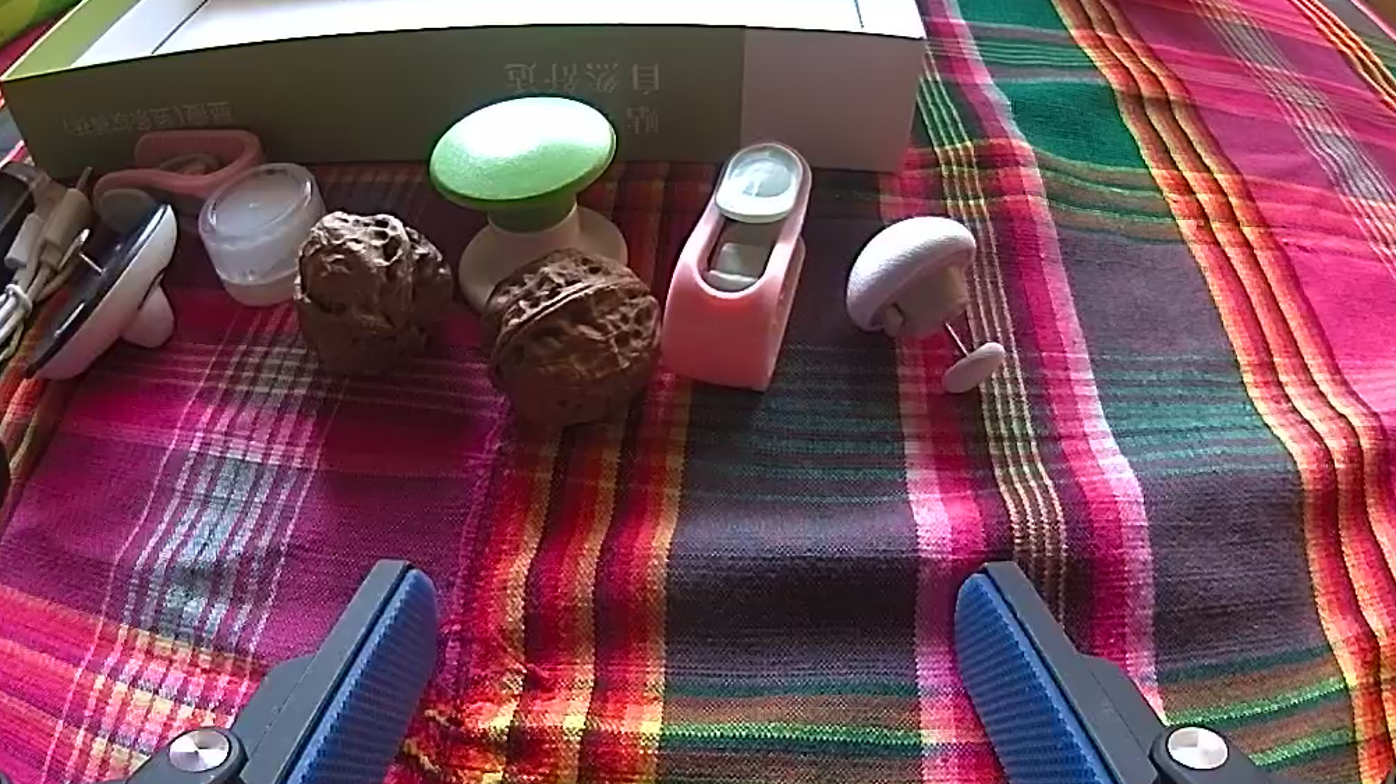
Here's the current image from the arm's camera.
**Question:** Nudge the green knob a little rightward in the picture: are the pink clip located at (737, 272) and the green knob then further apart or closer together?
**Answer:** closer together

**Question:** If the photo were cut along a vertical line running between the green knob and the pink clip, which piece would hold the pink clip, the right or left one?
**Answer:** right

